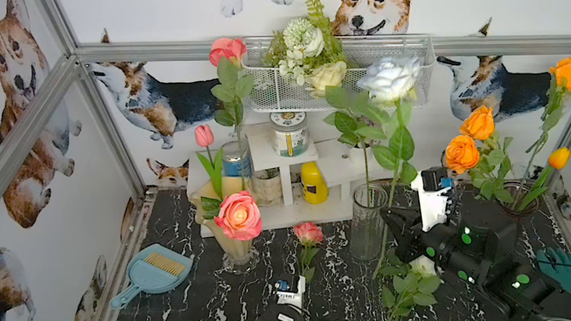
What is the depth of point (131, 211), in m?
1.248
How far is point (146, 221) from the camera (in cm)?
118.0
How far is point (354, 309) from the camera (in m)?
0.989
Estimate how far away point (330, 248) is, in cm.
110.5
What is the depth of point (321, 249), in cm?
109.4
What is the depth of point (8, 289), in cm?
74.7
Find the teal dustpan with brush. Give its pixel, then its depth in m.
(158, 267), 1.051 m
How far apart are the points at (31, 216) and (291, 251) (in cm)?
55.4
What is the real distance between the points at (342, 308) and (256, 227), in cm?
37.7
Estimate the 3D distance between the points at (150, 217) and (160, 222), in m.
0.041
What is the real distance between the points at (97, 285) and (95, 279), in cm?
2.4
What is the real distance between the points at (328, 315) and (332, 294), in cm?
5.5
